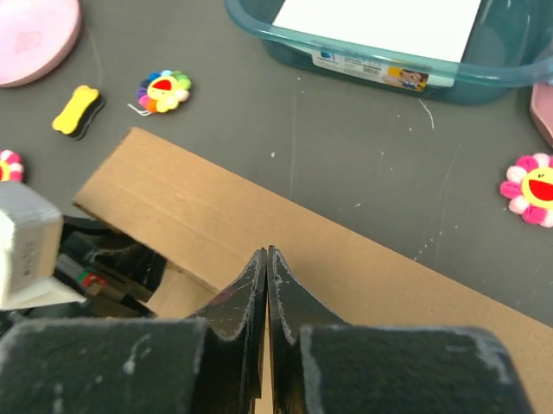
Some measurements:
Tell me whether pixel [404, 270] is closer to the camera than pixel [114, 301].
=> Yep
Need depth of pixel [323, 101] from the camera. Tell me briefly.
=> 40.4 centimetres or so.
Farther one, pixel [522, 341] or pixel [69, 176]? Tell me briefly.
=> Pixel [69, 176], by depth.
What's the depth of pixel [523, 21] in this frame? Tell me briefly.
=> The depth is 38.5 centimetres.
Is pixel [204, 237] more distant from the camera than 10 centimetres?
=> Yep
